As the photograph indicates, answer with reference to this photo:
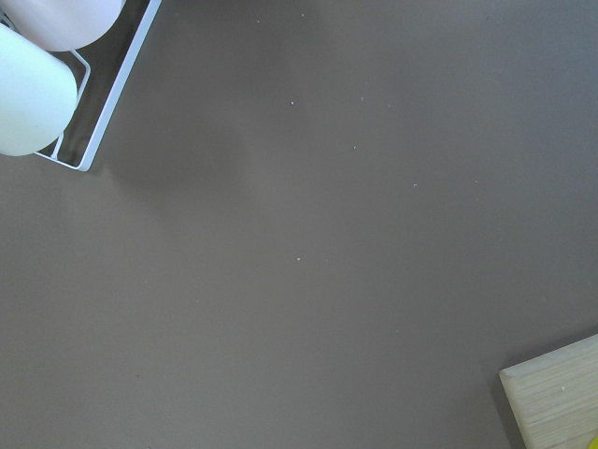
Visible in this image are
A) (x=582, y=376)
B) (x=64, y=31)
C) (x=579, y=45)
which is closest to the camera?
(x=64, y=31)

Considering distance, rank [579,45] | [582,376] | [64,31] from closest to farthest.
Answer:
[64,31] < [582,376] < [579,45]

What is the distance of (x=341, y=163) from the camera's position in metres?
0.370

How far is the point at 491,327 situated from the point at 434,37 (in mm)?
250

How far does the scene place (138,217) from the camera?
372mm

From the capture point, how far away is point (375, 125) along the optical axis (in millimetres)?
371

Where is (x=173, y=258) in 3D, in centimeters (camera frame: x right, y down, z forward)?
(-10.7, 2.7, 37.0)

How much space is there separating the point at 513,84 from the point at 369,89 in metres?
0.122

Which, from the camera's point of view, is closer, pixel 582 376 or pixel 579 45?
pixel 582 376

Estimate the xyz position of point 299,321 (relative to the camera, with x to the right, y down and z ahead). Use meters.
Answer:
(0.000, 0.079, 0.365)

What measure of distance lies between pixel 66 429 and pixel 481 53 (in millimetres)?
476

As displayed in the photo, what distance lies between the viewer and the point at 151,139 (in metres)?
0.374

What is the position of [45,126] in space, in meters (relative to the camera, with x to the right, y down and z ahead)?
(-0.163, -0.064, 0.277)

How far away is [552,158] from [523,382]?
0.609 ft

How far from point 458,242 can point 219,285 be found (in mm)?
205

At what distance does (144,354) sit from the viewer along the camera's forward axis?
36.7 centimetres

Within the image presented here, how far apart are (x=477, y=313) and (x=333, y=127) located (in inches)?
7.80

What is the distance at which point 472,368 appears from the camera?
0.361 m

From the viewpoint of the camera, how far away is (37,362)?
0.369m

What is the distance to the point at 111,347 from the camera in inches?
14.49

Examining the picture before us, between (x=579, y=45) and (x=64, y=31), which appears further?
(x=579, y=45)

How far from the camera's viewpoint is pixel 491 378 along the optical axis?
1.183 ft
